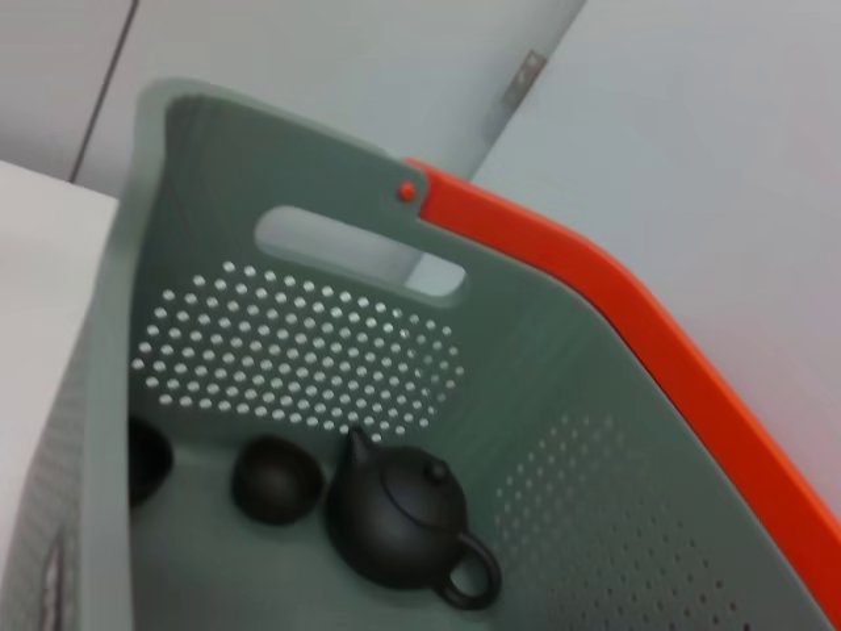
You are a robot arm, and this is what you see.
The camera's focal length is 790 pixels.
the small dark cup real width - 5 cm
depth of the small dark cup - 42 cm
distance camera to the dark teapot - 41 cm
